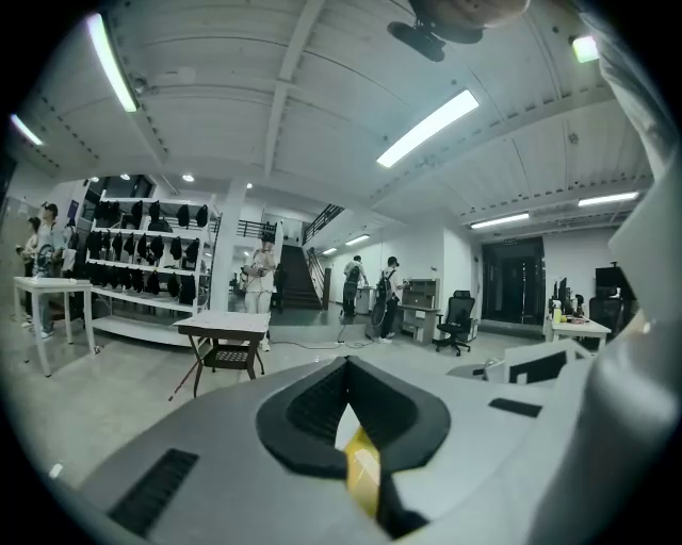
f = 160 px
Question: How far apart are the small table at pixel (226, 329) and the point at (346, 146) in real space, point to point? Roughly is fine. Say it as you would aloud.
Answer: Two hundred thirty-four centimetres.

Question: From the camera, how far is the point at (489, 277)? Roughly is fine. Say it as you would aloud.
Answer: Three hundred seventy-five centimetres.

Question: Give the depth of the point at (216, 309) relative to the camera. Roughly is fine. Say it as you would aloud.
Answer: One hundred eighty-eight centimetres.

